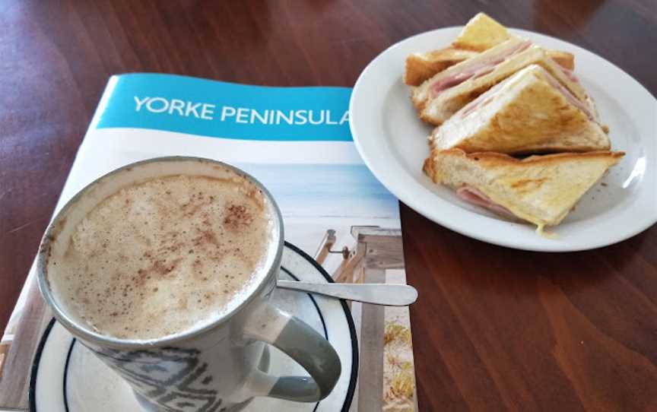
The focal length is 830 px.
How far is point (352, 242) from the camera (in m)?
0.46
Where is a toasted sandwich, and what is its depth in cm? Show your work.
Location: (521, 181)
Edge pixels: (425, 172), (597, 181)
Apparent size = √((597 − 425)² + (181 − 172)²) = 172 px
True size ≈ 10.4 cm
Depth = focal length × true size ÷ apparent size = 830 × 10.4 ÷ 172 = 50.2 cm
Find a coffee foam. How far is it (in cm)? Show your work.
Location: (163, 256)
Edge pixels: (58, 299), (271, 213)
Apparent size = √((271 − 58)² + (299 − 213)²) = 230 px
True size ≈ 10.5 cm
Depth = focal length × true size ÷ apparent size = 830 × 10.5 ÷ 230 = 37.9 cm
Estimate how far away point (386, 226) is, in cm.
47.3
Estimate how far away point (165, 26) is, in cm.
61.6
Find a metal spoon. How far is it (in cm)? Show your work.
Location: (360, 292)
Edge pixels: (276, 284), (416, 296)
Apparent size = √((416 − 276)² + (296 − 284)²) = 141 px
True size ≈ 7.2 cm
Depth = focal length × true size ÷ apparent size = 830 × 7.2 ÷ 141 = 42.4 cm
